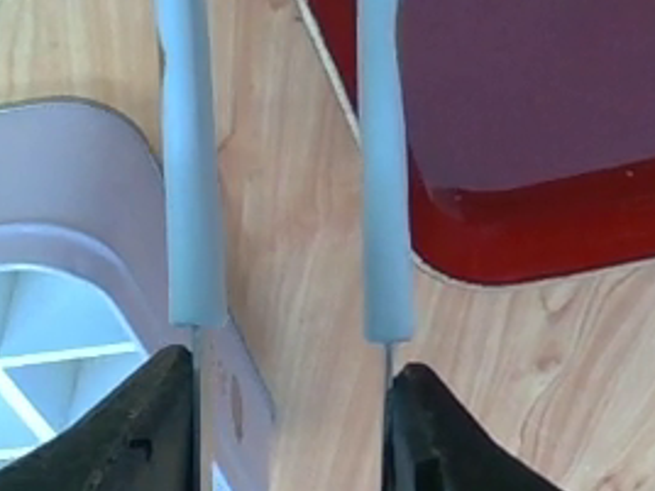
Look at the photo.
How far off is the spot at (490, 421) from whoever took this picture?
40.7 cm.

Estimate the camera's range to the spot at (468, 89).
27.5 cm.

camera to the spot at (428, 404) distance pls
11.7 cm.

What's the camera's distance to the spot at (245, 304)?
35.1 cm.

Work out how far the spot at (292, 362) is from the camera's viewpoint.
37.8 cm.

